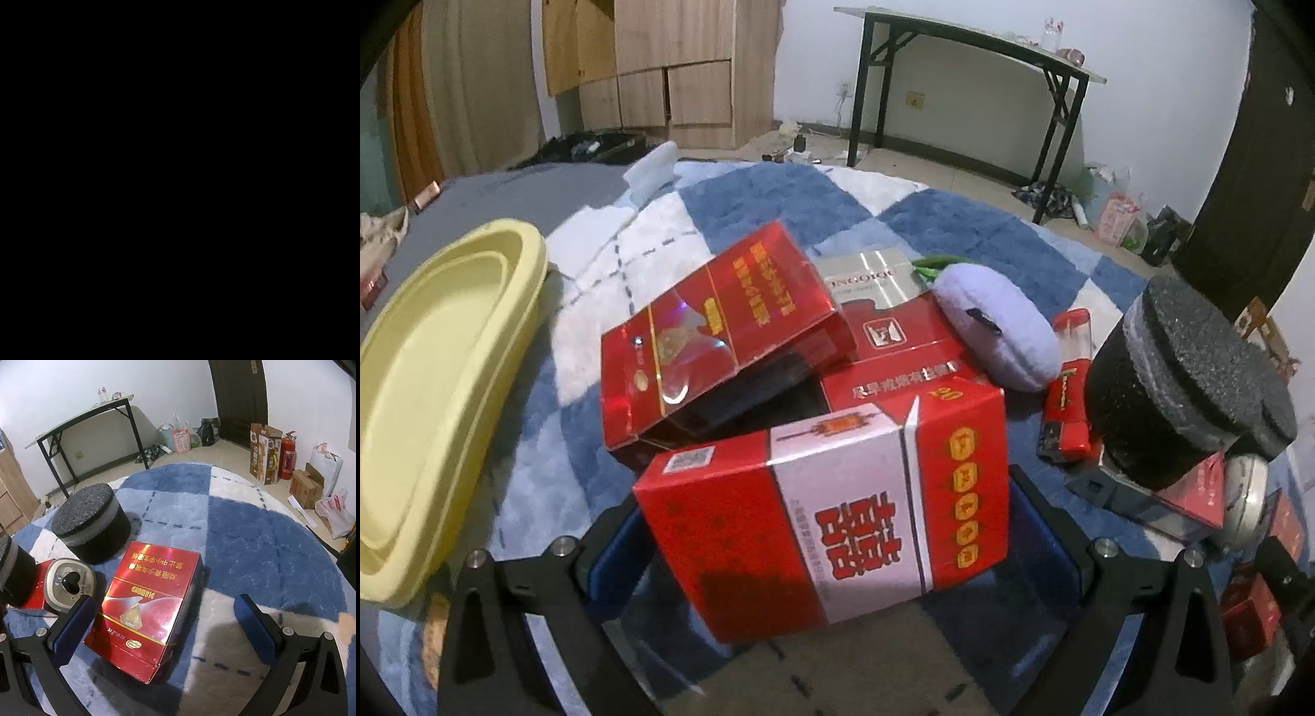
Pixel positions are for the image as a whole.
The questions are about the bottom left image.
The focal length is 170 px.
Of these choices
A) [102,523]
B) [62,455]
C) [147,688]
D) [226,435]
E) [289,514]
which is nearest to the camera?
[147,688]

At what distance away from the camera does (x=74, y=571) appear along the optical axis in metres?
0.130

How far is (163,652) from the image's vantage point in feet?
0.286

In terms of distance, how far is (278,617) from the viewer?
10.5 cm

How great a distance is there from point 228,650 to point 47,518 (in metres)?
0.355

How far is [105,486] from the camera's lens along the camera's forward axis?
0.161 metres

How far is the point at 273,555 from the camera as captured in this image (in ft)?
0.466

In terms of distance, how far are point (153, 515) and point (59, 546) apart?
0.143m

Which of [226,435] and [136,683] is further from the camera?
[226,435]

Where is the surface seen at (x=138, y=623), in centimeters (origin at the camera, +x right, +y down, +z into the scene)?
(-2.5, 5.6, 10.0)

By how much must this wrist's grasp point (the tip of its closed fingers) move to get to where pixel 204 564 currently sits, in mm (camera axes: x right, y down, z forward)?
(34, -22, 24)

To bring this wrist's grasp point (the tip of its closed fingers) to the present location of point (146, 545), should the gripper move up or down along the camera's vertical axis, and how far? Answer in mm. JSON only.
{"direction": "up", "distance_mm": 39}

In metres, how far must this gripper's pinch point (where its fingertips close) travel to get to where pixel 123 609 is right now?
0.033

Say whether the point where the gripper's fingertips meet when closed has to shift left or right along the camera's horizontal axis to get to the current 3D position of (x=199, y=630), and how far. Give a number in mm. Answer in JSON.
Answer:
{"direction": "right", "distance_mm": 28}

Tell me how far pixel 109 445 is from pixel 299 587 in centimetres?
209.2

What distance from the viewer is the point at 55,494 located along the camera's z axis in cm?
167.8

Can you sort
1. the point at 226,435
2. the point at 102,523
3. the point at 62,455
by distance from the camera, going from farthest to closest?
the point at 226,435 → the point at 62,455 → the point at 102,523

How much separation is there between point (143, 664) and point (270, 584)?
11.3cm

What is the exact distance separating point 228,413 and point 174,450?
0.840 m

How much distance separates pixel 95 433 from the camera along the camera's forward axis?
4.902ft

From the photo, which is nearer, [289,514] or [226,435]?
[289,514]

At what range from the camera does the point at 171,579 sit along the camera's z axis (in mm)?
115

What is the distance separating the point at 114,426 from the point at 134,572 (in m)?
2.011

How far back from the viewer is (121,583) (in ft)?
0.393

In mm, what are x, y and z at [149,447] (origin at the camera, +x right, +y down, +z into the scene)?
(-302, -1044, 1767)

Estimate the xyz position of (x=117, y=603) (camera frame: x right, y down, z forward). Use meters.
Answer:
(-0.043, 0.046, 0.111)

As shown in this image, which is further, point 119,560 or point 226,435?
point 226,435
